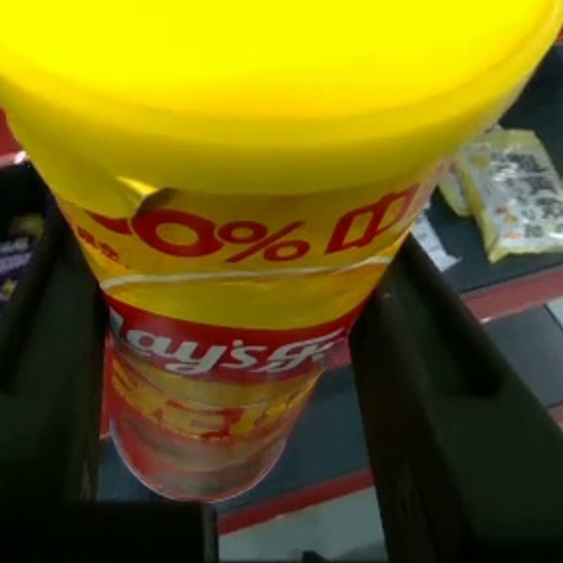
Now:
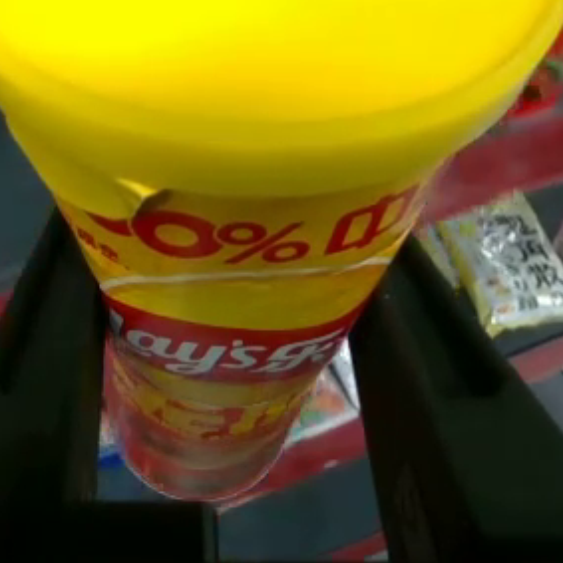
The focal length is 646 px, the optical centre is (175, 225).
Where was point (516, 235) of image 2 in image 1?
[526, 172]
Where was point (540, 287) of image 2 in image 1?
[546, 218]
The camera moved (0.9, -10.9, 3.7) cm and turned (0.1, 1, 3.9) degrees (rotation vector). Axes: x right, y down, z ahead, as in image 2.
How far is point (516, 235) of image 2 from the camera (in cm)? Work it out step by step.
In image 1: (526, 172)
Lens distortion: small
Corrected for the turn = (526, 172) rotated by (-0.1, -1, -3.9) degrees = (507, 150)
Disparity in y = 150 - 235 = -85 px
Pixels from centre = 150 - 225 = -75 px
Depth = (focal length * move down - pixels from centre * move ahead) / disparity = (646 * (-10.9) - (-75) * 3.7) / (-85) = (-7041.4 - (-277.5)) / (-85) = -6763.9 / (-85) = 79.6 cm
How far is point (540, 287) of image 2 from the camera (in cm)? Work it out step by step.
In image 1: (546, 218)
Lens distortion: small
Corrected for the turn = (546, 218) rotated by (-0.1, -1, -3.9) degrees = (530, 195)
Disparity in y = 195 - 287 = -92 px
Pixels from centre = 195 - 225 = -30 px
Depth = (focal length * move down - pixels from centre * move ahead) / disparity = (646 * (-10.9) - (-30) * 3.7) / (-92) = (-7041.4 - (-111)) / (-92) = -6930.4 / (-92) = 75.3 cm
